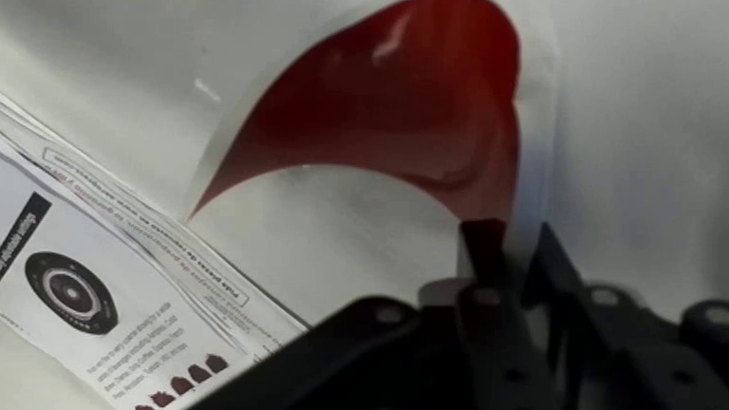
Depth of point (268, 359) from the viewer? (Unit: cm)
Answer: 10.9 cm
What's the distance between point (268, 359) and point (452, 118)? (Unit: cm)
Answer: 9.2 cm
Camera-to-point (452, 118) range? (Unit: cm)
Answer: 18.0 cm
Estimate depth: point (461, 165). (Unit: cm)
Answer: 18.6 cm
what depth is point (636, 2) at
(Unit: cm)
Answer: 14.9 cm
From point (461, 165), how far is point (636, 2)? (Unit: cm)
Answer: 5.9 cm
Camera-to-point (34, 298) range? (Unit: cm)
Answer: 29.6 cm
